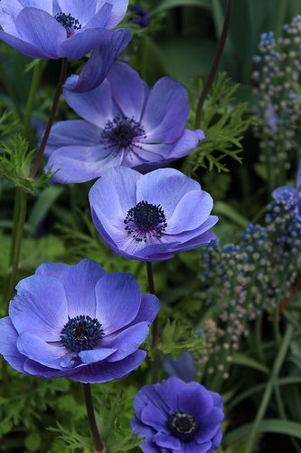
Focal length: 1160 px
Query: Need the light purple petal at (x=108, y=370)'s length. Answer in millimeters.
Result: 28 millimeters.
Query: Set the gripper width for the black flower center disc at (x=121, y=132): how wide is it in millimeters?
Result: 20 millimeters.
Query: Could you figure out which of the light purple petal at (x=108, y=370) and the black flower center disc at (x=121, y=132) is farther away?
Result: The black flower center disc.
Query: What's the leaf stem at (x=16, y=239)'s width in millimeters?
Result: 4 millimeters.
